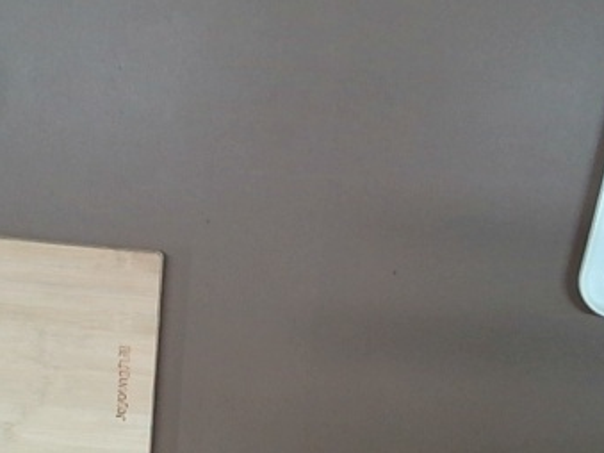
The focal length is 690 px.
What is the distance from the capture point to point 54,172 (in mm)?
581

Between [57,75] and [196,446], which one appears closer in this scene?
[57,75]

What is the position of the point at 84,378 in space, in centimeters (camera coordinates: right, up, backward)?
(-19.3, -13.5, -59.5)

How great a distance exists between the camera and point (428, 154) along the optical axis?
23.41 inches

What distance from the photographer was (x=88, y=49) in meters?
0.569

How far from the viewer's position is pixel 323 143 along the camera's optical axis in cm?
58.9

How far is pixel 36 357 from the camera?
590 mm

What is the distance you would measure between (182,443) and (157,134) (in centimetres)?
27.9

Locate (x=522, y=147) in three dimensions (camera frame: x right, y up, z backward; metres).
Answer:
(0.185, 0.066, -0.597)

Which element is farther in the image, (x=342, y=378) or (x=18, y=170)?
(x=342, y=378)

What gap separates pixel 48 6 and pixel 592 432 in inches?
23.76

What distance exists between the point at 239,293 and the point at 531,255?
0.839 ft

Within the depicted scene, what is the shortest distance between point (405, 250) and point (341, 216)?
2.49 inches

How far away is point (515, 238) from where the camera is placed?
0.608 metres

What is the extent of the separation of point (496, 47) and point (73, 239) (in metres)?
0.391

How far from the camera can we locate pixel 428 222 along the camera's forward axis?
60.3 centimetres

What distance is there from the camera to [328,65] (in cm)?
58.1

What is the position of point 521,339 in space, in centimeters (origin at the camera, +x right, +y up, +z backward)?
(19.4, -10.1, -62.0)

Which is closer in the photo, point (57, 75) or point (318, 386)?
point (57, 75)

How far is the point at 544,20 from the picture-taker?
0.584 metres

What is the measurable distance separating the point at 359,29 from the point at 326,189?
0.134 metres
